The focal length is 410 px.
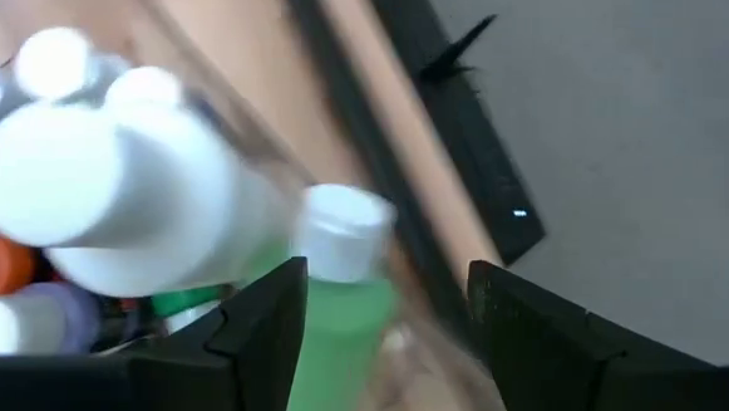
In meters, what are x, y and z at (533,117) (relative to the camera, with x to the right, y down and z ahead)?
(0.454, -0.236, 1.111)

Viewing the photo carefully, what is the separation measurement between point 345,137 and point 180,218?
16.3cm

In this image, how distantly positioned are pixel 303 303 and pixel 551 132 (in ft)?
3.776

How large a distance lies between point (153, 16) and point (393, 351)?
25.9 cm

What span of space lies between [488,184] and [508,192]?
0.031m

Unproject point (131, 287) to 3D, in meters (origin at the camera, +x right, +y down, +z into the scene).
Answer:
(-0.058, 0.020, 0.099)

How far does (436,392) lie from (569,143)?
104.1 cm

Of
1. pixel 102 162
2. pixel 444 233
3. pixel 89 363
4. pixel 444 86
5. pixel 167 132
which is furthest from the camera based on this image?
pixel 444 86

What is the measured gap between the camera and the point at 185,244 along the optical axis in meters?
0.100

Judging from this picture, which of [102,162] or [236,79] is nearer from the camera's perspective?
[102,162]

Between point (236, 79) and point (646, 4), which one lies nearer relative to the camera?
point (236, 79)

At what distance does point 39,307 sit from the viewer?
0.158m

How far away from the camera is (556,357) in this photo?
0.224ft

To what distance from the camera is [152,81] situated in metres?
0.149

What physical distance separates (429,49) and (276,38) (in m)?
0.350

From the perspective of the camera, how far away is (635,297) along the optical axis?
105.4 centimetres

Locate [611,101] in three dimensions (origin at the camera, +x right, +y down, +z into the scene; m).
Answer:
(0.668, -0.282, 1.121)

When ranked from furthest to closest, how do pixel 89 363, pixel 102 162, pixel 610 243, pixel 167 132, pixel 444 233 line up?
pixel 610 243 > pixel 444 233 > pixel 167 132 > pixel 102 162 > pixel 89 363

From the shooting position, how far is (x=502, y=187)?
0.549 meters

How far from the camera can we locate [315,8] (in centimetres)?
25.2

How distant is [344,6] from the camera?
0.252 m

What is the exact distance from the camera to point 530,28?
3.759 feet

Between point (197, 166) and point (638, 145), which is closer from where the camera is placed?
point (197, 166)
